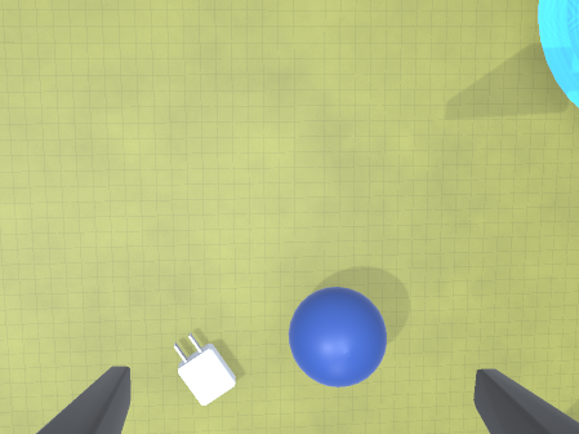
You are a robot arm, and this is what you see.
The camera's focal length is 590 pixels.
* **how much farther the point at [510, 367] is than the ball located at [337, 336]:** 3.5 inches
* **the plug located at [205, 372] range from camera:** 16.5 inches
* **the point at [281, 358] distance to camera:** 17.4 inches
* **estimated depth of the point at [502, 282]:** 17.8 inches
* **the point at [471, 349] range from camera:** 18.0 inches
* **the point at [21, 67] distance from viewpoint:** 15.2 inches
* **the point at [179, 288] to the ball located at [337, 336] dist:** 4.8 inches
* **the point at [21, 67]–the plug located at [205, 372] distance:** 9.7 inches
